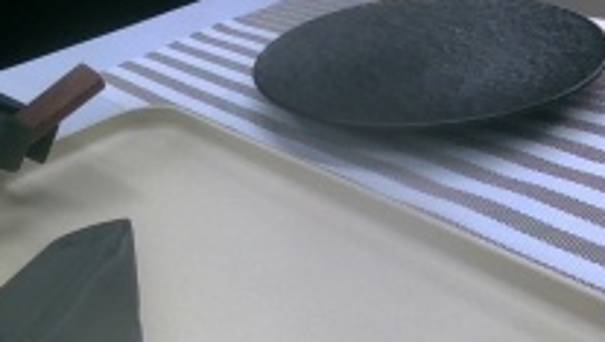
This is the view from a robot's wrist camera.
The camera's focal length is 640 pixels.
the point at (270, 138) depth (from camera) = 35.7 cm
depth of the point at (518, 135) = 32.1 cm
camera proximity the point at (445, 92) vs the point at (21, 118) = the point at (21, 118)
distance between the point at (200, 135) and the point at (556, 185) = 19.1 cm
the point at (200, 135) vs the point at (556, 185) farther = the point at (200, 135)
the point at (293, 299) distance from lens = 23.5 cm
